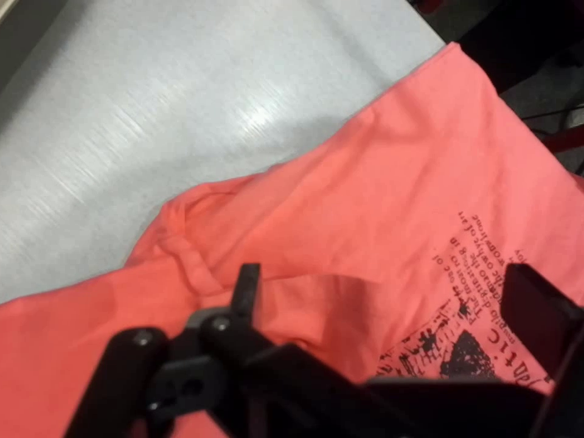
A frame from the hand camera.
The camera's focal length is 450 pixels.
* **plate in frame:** no
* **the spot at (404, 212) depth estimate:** 29.8 cm
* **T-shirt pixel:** (383, 163)
